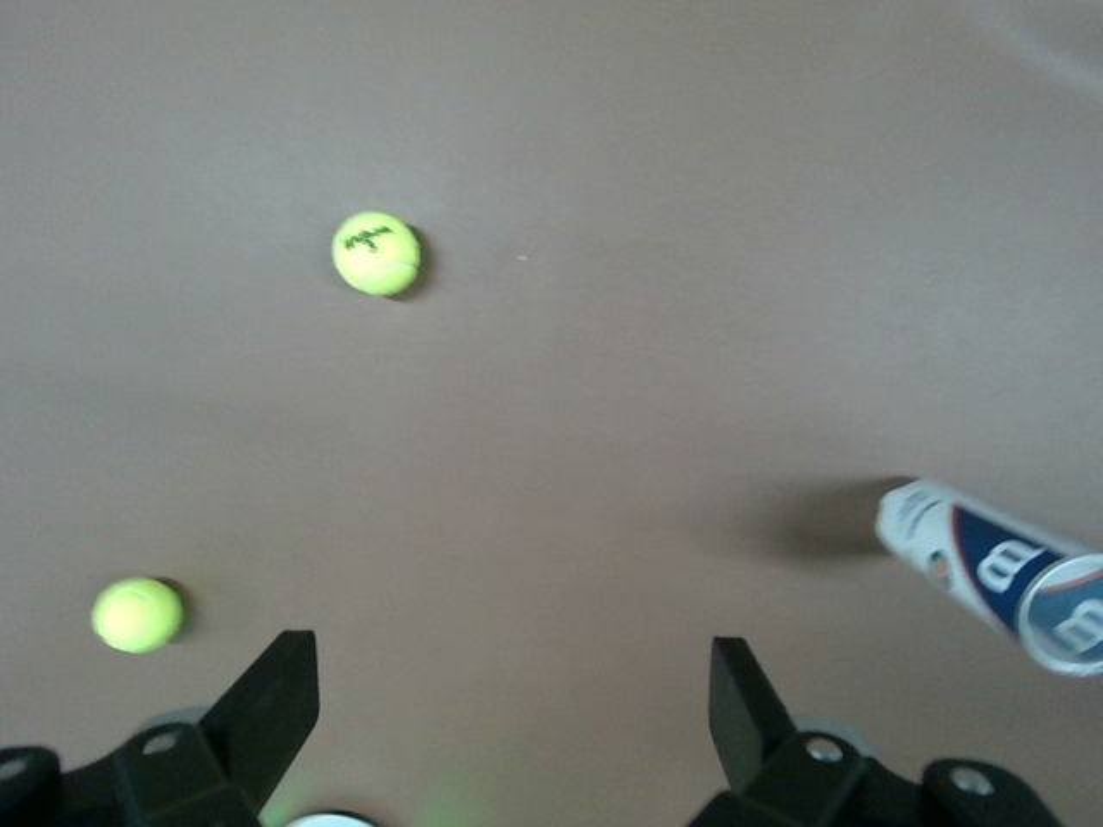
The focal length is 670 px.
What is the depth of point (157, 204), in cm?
60.9
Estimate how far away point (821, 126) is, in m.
0.56
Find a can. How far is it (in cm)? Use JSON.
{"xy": [1031, 581], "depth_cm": 41.2}
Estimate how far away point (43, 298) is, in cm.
63.0
